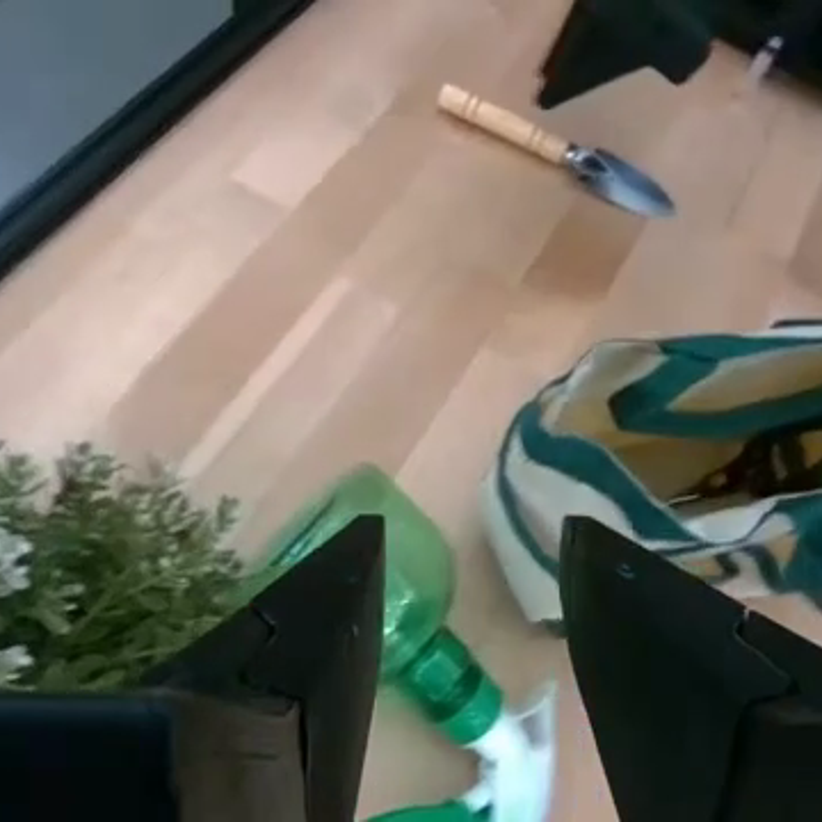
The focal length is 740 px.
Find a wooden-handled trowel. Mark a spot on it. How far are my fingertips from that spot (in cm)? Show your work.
Where the fingertips would meet: at (470, 547), depth ≈ 11.0 cm
Wooden-handled trowel: at (610, 179), depth ≈ 49.7 cm
Ahead = object depth - fingertip depth = 49.7 - 11.0 = 38.7 cm
Right of the fingertips ≈ 13.1 cm
Down from the fingertips ≈ -18.0 cm
Total distance = √(ahead² + right² + down²) = √(38.7² + 13.1² + (-18.0)²) = 44.6 cm
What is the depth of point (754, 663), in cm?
6.4
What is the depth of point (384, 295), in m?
0.437
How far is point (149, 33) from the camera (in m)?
1.798
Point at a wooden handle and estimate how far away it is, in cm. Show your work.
Pixel: (457, 101)
Edge pixels: (439, 93), (563, 152)
Apparent size = √((563 - 439)² + (152 - 93)²) = 137 px
Physical size ≈ 9.4 cm
Depth = focal length × physical size / apparent size = 740 × 9.4 / 137 = 50.8 cm
